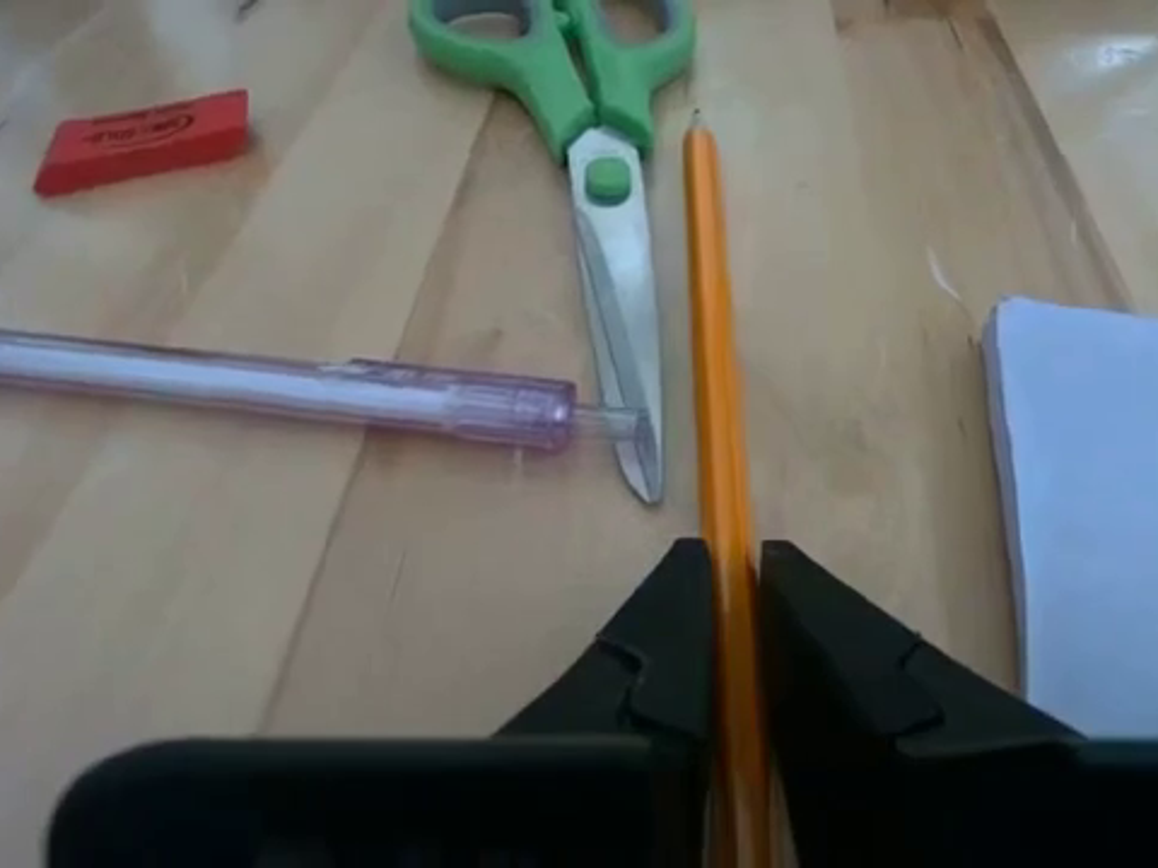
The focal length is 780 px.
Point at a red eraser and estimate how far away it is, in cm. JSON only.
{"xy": [155, 141], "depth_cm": 18.2}
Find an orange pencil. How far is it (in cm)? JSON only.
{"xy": [717, 384], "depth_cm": 13.3}
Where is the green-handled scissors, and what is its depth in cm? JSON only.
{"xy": [589, 116], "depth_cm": 18.1}
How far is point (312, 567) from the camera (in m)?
0.12
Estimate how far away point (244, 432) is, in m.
0.14
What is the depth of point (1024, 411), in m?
0.12
